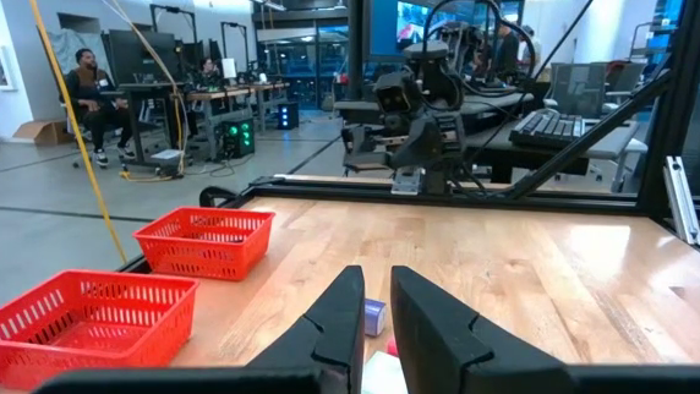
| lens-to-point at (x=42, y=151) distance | 4.79 m |
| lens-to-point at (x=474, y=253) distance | 0.55 m |
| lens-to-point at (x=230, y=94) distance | 4.16 m |
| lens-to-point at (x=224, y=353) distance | 0.36 m |
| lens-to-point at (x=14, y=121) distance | 4.78 m |
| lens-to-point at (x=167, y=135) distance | 4.24 m |
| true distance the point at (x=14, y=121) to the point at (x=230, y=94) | 2.98 m |
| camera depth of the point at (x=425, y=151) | 0.51 m |
